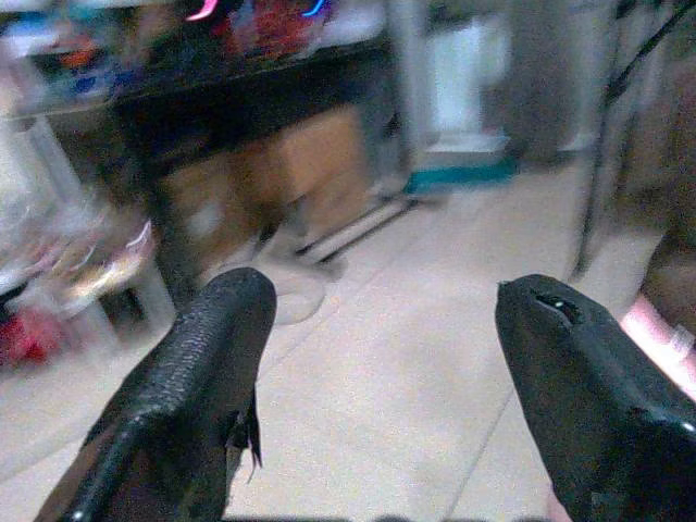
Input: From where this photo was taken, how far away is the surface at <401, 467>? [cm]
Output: It's about 85.3 cm away.
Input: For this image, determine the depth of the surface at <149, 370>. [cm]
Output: The surface at <149, 370> sits about 6.3 cm away.
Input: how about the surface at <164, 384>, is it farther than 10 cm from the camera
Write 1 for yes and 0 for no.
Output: 0
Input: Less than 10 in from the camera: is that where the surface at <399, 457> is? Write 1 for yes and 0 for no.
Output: 0
